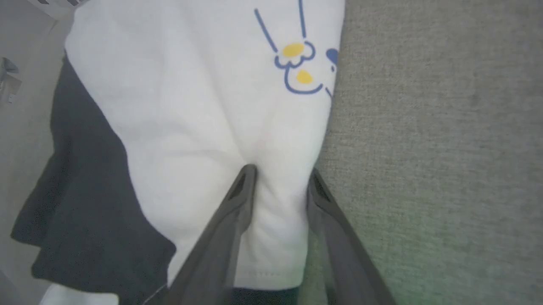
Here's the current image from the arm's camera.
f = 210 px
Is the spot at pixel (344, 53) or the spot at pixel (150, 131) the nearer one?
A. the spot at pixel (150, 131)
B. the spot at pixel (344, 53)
B. the spot at pixel (344, 53)
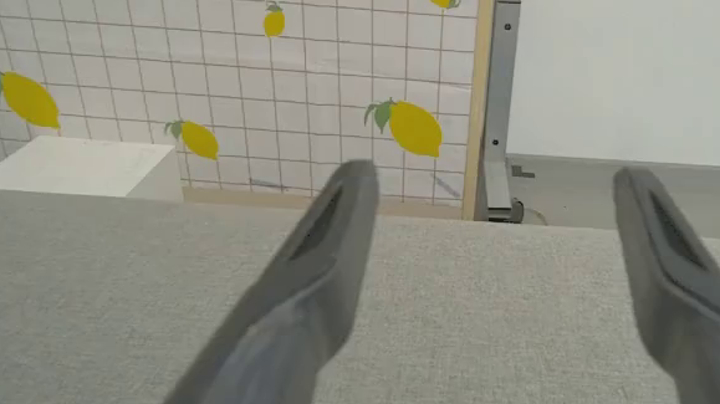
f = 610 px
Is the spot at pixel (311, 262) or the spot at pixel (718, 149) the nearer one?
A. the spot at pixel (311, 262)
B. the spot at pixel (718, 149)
A. the spot at pixel (311, 262)
